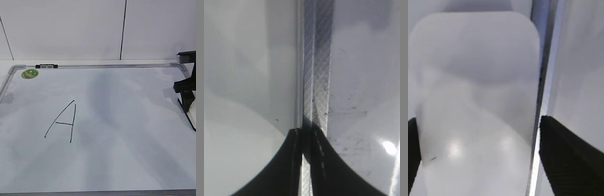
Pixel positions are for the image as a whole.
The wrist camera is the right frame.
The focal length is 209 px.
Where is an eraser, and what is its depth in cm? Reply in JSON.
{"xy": [475, 98], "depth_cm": 11.3}
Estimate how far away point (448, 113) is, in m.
0.113
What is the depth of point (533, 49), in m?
0.110
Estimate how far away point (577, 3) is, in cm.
13.8
